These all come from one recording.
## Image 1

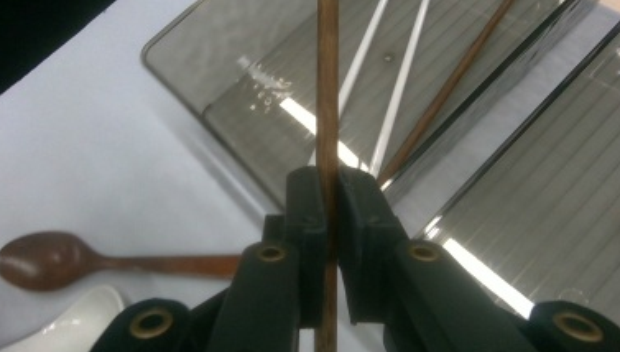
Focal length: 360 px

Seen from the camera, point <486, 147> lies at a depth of twenty-three centimetres.
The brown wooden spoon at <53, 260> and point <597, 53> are thirty-eight centimetres apart.
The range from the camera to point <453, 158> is twenty-three centimetres.
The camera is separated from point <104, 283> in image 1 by twenty-four centimetres.
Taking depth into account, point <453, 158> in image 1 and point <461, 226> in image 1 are four centimetres apart.
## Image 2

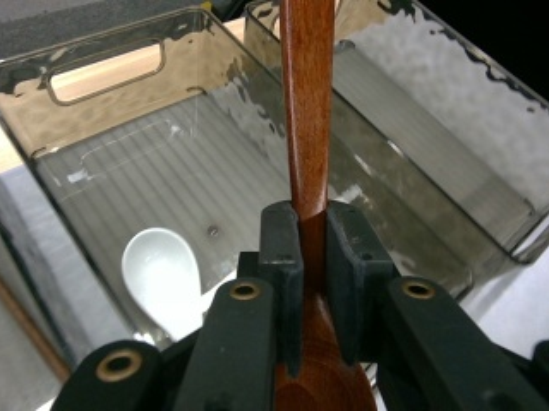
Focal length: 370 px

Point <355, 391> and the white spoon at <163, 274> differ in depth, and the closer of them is point <355, 391>.
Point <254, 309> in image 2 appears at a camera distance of six centimetres.
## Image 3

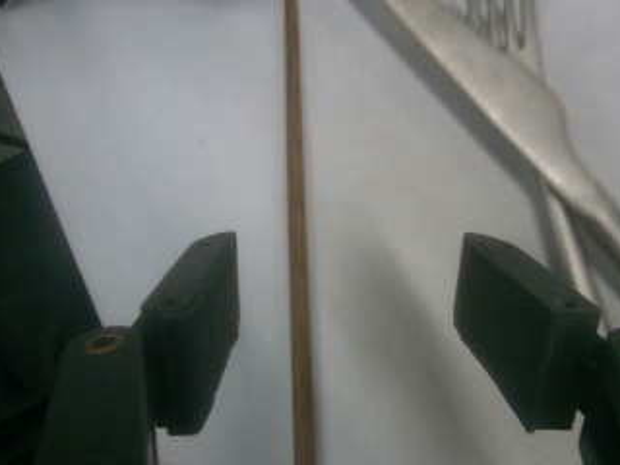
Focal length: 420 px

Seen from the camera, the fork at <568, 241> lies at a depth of thirteen centimetres.
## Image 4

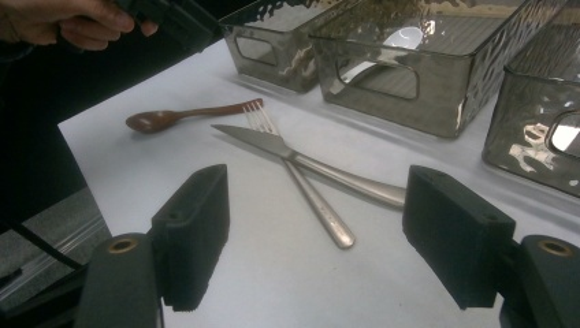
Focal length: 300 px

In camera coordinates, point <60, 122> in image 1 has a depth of twenty-nine centimetres.
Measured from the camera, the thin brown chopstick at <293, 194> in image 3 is fifteen centimetres away.
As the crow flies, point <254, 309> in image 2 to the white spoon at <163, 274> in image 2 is seventeen centimetres.
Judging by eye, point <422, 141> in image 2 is thirty-five centimetres from the camera.
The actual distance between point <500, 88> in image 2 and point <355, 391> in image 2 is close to thirty-one centimetres.
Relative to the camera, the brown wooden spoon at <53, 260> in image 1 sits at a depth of twenty-three centimetres.
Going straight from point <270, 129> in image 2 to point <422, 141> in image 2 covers fifteen centimetres.
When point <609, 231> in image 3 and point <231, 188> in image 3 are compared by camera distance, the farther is point <231, 188> in image 3.
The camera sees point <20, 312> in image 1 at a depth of twenty-four centimetres.
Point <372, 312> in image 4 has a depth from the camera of seventeen centimetres.
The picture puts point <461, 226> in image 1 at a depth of twenty-two centimetres.
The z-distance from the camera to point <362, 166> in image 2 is twenty-five centimetres.
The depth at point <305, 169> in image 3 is fifteen centimetres.
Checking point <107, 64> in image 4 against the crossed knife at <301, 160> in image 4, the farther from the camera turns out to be point <107, 64> in image 4.
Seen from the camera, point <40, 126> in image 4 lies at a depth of one hundred five centimetres.
